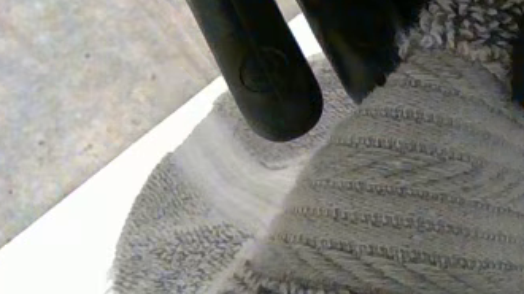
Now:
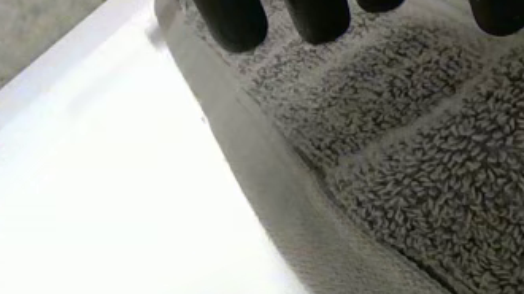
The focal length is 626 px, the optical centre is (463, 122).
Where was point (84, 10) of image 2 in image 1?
out of view
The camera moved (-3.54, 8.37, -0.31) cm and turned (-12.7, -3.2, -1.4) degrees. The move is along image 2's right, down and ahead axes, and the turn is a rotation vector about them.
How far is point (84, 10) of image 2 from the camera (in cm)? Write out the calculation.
Match in image 1: out of view, so can't triangulate
Estimated depth ≈ 56.2 cm
